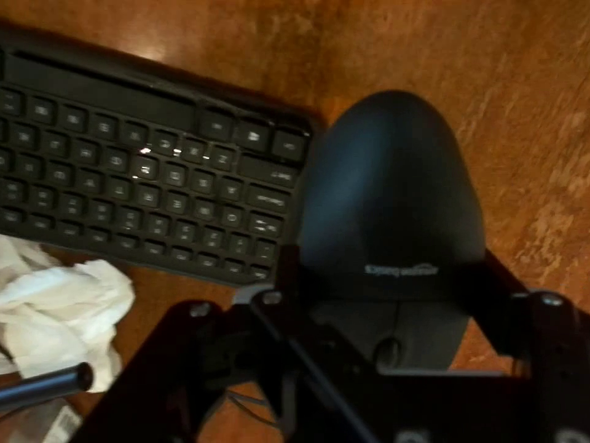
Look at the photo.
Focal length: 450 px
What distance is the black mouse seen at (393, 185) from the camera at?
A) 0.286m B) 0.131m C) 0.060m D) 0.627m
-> B)
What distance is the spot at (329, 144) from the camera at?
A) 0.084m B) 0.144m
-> B)
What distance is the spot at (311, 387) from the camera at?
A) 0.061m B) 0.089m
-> B)
